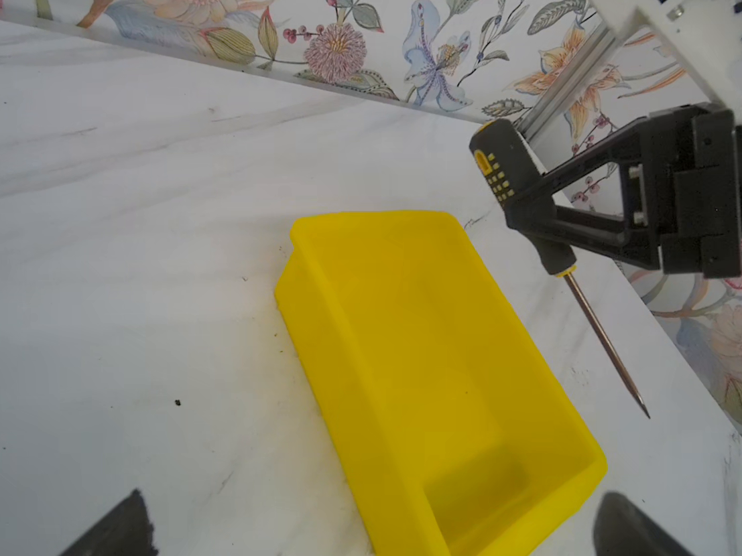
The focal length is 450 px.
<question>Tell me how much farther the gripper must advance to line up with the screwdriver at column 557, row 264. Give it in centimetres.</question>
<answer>17 cm</answer>
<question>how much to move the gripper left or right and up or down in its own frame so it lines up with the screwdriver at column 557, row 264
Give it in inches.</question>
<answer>4 in right and 1 in down</answer>
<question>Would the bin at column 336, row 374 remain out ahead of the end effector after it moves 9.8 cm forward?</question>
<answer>yes</answer>
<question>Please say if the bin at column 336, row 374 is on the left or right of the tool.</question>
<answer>left</answer>
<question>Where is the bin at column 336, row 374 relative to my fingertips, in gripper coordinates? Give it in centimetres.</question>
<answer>3 cm left, 10 cm down and 17 cm forward</answer>
